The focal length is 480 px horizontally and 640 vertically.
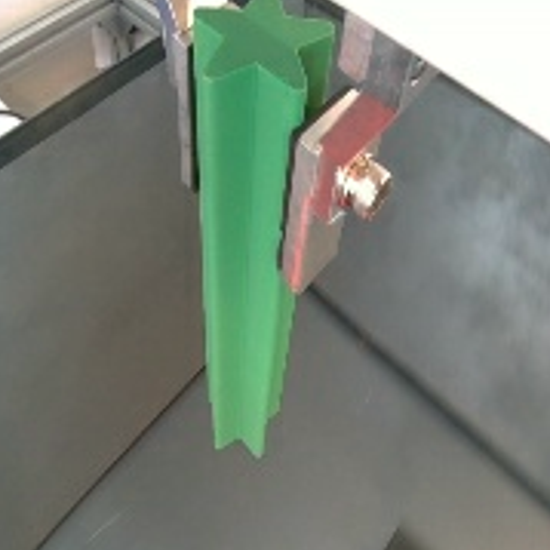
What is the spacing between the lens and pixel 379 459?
0.450m

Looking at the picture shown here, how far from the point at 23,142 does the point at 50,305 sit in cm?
10.5

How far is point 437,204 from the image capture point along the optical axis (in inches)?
19.16

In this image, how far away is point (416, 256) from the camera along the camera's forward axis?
1.615 ft

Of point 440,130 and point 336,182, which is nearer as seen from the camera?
point 336,182

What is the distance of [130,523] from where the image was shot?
39.3 centimetres

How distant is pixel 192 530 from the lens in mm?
397

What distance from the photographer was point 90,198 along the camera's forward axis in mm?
401

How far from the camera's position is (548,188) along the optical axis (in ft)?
1.479

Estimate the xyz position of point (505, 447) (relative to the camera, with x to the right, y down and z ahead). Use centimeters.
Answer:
(20.8, 11.8, 45.2)

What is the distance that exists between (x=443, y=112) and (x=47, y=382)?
0.410 metres

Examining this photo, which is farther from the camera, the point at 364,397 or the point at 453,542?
the point at 364,397

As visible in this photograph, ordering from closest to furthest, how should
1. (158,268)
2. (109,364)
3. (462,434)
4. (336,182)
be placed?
(336,182) < (109,364) < (158,268) < (462,434)

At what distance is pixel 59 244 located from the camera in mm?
384

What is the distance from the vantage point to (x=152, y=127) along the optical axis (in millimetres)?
439

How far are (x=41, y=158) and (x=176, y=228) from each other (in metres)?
0.130

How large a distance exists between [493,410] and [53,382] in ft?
1.282

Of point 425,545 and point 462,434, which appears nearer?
point 425,545

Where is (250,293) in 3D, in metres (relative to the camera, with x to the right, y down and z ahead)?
(-0.009, 0.005, 0.166)

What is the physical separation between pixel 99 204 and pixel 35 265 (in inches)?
2.67

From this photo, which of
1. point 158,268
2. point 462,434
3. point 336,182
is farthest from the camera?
point 462,434

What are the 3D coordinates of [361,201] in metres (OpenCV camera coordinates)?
(0.019, -0.012, 0.110)

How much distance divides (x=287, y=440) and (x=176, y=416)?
0.106 metres
